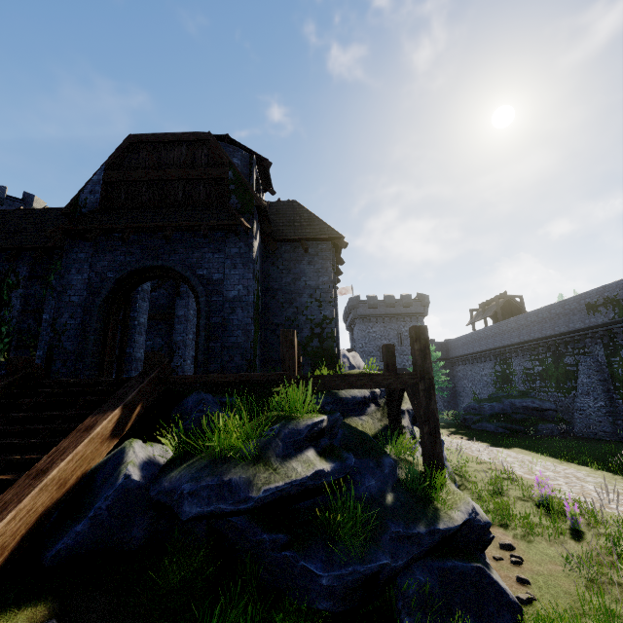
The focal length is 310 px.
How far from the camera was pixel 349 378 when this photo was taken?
6812 millimetres

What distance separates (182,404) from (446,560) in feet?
18.9

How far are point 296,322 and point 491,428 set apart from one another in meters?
21.6

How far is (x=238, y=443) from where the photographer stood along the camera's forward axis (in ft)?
14.8

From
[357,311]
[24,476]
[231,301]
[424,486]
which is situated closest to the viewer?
[24,476]

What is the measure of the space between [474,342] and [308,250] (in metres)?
33.6

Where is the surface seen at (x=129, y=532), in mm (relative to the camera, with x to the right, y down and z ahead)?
(-2328, 2840, 3994)

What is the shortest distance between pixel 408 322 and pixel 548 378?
19893mm

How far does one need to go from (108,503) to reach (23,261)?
1451cm

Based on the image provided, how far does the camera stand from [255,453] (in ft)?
15.1

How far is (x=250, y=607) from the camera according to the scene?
12.3ft

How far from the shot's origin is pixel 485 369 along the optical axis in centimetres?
3756

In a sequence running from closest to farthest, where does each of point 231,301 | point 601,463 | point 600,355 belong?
point 231,301 < point 601,463 < point 600,355

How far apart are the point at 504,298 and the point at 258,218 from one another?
112 feet

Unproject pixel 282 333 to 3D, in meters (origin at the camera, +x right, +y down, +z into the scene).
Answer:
(-0.65, 0.50, 7.04)

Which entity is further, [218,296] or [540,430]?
[540,430]

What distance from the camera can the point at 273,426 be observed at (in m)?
5.03

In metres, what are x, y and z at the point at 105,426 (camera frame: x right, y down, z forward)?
(-3.33, 1.86, 5.03)

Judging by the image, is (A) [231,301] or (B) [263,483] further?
(A) [231,301]

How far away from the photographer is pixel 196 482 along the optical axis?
403 cm

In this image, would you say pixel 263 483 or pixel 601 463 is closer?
pixel 263 483

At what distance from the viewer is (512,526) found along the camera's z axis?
8.27 m

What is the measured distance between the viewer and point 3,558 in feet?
11.0
